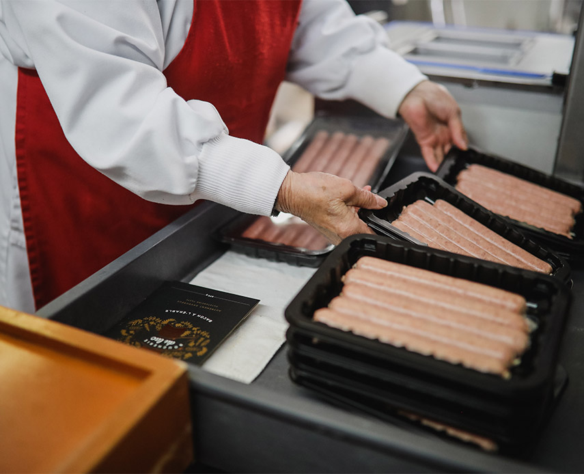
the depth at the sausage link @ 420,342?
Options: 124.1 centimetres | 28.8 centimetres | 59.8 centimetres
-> 59.8 centimetres
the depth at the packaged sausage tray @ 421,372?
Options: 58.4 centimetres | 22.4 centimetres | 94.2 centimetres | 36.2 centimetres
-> 58.4 centimetres
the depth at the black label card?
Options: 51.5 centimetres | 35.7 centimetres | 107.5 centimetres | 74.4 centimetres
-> 74.4 centimetres
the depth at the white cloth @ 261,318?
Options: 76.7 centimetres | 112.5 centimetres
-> 76.7 centimetres
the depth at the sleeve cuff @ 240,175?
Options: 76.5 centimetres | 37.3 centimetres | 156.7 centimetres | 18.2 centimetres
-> 76.5 centimetres
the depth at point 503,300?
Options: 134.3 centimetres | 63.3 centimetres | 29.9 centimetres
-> 63.3 centimetres
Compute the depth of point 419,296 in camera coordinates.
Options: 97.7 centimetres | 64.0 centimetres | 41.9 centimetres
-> 64.0 centimetres
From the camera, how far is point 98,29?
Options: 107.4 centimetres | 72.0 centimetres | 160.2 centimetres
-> 72.0 centimetres
